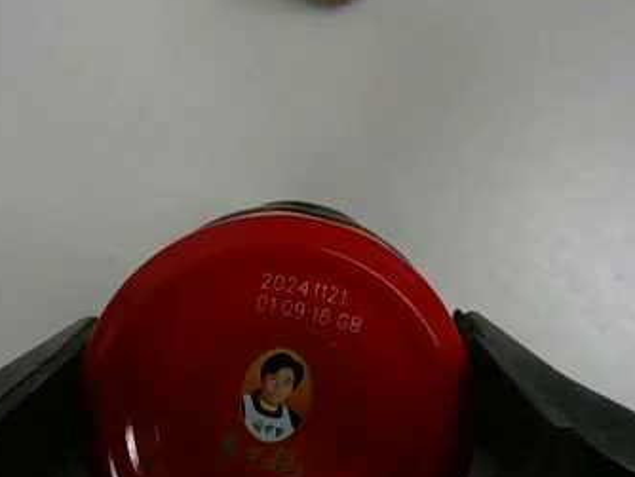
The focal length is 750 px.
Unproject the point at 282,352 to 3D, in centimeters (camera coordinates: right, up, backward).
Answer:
(-0.5, -1.8, -11.7)

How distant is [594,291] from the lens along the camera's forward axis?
327mm

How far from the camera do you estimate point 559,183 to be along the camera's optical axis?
33.3 cm

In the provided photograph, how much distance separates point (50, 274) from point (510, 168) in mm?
213

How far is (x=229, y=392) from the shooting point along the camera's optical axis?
11.8cm

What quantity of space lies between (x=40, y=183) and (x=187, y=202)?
70mm

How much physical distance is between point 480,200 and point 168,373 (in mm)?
240

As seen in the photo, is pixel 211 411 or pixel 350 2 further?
pixel 350 2

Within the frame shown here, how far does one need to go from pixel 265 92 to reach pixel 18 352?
0.163 m

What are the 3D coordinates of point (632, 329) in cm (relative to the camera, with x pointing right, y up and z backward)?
(13.6, -3.9, -32.4)

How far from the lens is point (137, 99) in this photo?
13.72 inches

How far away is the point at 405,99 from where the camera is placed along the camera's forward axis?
34.1 centimetres

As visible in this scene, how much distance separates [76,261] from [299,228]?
0.814ft

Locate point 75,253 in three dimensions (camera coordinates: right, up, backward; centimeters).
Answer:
(-11.1, -0.7, -34.2)

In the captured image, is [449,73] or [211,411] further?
[449,73]

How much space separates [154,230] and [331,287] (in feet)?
0.780

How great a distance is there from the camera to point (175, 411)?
118mm

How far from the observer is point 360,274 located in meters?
0.116

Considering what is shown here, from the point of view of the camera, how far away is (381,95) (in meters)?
0.342

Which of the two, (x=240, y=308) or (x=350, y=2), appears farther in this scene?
(x=350, y=2)

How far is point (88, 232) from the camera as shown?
34.3 cm
